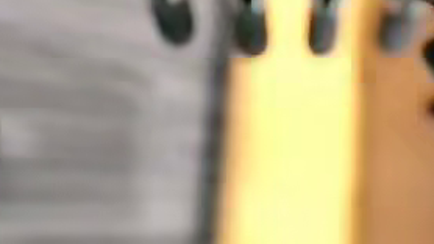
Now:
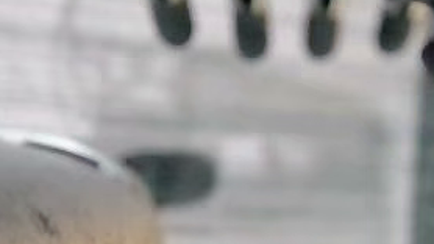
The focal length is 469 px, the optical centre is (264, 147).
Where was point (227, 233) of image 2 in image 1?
out of view
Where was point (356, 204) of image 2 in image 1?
[136, 188]
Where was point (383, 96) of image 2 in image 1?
[169, 82]
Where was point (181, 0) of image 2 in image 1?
on the gripper
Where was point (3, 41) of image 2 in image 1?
out of view
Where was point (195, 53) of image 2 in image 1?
out of view
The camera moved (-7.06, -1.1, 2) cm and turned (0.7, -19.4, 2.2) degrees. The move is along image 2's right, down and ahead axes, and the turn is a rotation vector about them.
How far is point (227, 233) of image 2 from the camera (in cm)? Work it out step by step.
In image 1: out of view, so can't triangulate
Depth by eye ~ 55.7 cm
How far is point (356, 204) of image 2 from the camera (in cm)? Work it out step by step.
In image 1: (136, 188)
Lens distortion: small
Without the rotation = (136, 188) rotated by (-0.7, 19.4, -2.2) degrees = (300, 194)
Disparity in x = 300 - 356 = -56 px
Pixels from centre = 300 - 264 = 36 px
Depth = (focal length * move right - pixels from centre * move ahead) / disparity = (469 * (-7.06) - 36 * 2) / (-56) = (-3311.14 - 72) / (-56) = -3383.14 / (-56) = 60.4 cm
